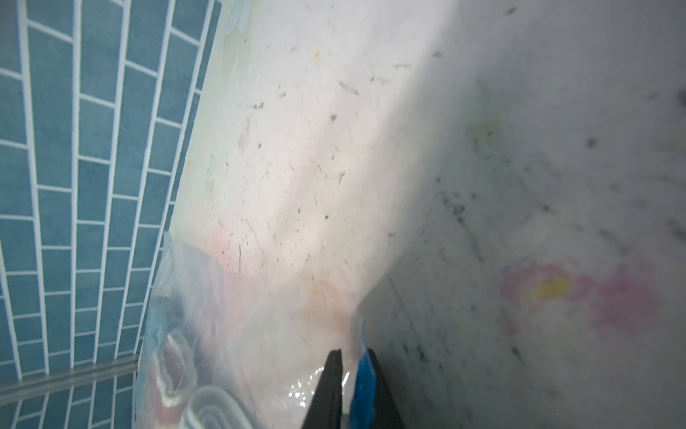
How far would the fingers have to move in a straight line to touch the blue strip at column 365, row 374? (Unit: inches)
0.7 in
